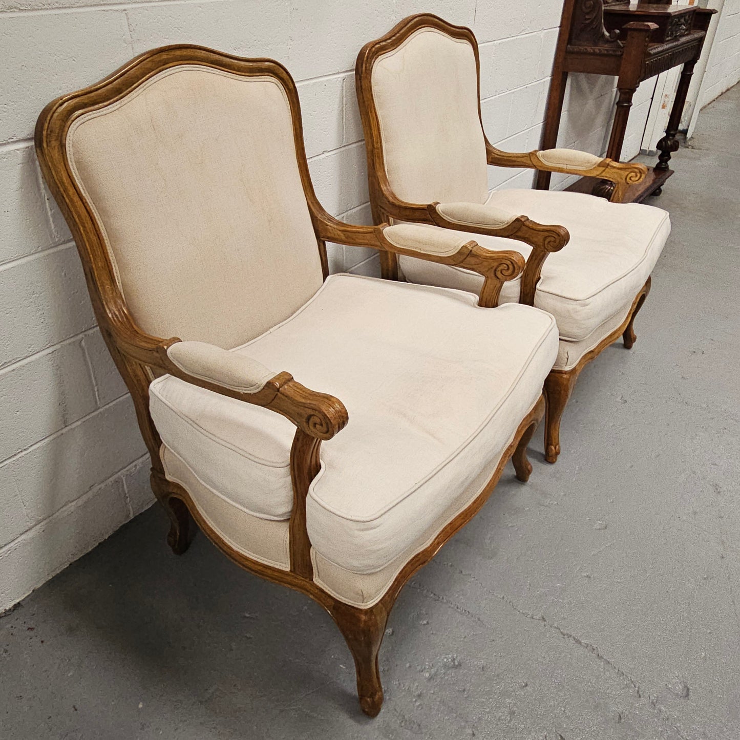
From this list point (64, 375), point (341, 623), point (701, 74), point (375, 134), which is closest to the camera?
point (341, 623)

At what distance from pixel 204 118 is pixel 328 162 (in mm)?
495

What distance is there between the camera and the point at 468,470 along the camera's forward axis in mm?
942

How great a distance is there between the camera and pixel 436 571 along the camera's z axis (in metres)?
1.29

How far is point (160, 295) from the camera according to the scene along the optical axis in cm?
104

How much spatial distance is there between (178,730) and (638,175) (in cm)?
174

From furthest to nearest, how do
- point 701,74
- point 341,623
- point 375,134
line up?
point 701,74 > point 375,134 > point 341,623

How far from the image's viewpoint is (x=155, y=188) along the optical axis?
1004 mm

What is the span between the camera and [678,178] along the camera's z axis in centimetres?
356

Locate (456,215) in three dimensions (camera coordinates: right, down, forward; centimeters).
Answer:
(21, -37, 143)

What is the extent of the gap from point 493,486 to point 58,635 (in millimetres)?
883

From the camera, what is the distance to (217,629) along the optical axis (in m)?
1.17

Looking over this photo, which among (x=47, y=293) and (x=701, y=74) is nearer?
(x=47, y=293)

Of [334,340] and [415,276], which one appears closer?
[334,340]

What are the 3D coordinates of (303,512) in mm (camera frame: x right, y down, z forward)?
(-98, 210, 891)

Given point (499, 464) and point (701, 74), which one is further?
point (701, 74)

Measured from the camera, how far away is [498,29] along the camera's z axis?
6.38ft

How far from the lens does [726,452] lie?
1.62m

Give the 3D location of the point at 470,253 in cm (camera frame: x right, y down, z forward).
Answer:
(21, -24, 125)

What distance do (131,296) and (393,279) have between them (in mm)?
686

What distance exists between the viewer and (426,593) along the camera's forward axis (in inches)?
48.9

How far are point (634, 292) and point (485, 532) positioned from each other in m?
0.73

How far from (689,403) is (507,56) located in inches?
50.5
